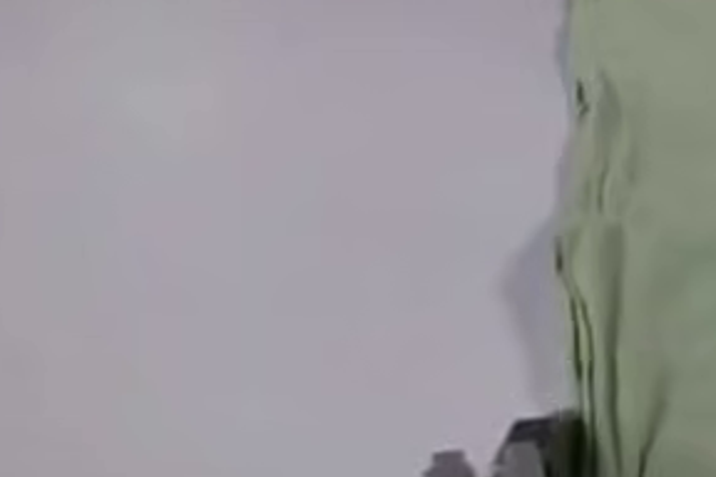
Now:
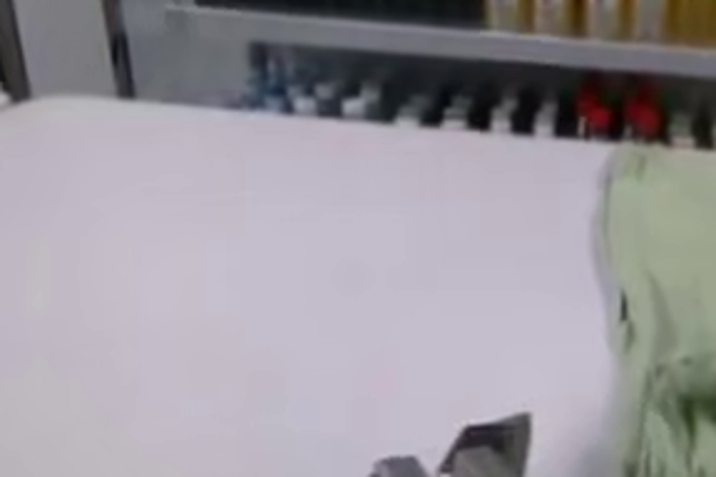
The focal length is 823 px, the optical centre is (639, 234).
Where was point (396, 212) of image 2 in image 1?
[388, 34]
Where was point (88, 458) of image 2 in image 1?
[180, 205]
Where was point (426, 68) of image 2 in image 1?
out of view
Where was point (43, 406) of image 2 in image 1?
[138, 176]
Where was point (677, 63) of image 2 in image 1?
out of view
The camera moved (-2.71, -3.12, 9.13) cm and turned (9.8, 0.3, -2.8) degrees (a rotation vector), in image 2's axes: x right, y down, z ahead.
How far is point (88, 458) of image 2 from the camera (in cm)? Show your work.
Same point in image 1: (180, 205)
Lens distortion: too large to triangulate
Depth ≈ 24.8 cm
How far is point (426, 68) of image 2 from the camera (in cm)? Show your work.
Same point in image 1: out of view, so can't triangulate
Depth ≈ 147.3 cm
